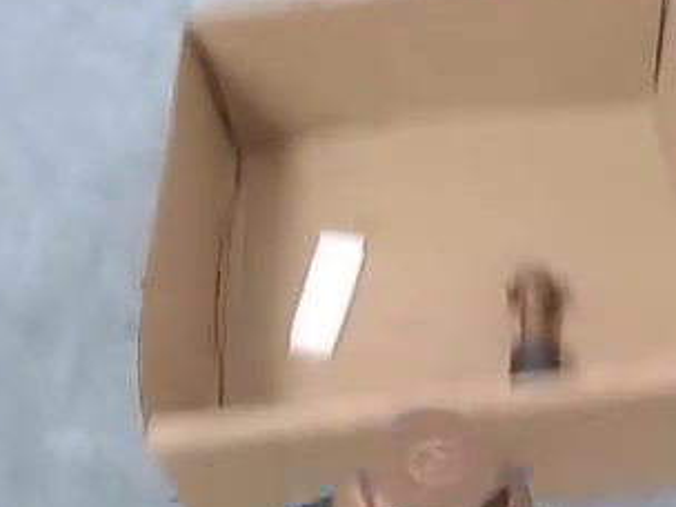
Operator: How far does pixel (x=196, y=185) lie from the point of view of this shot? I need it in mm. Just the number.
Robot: 387
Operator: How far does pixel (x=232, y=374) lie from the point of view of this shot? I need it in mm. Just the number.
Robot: 375
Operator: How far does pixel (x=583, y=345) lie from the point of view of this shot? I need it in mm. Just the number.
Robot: 356
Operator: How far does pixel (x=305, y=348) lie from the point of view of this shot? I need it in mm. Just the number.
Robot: 376
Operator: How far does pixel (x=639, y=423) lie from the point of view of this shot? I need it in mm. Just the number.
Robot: 282
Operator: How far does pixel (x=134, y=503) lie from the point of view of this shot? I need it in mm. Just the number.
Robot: 352
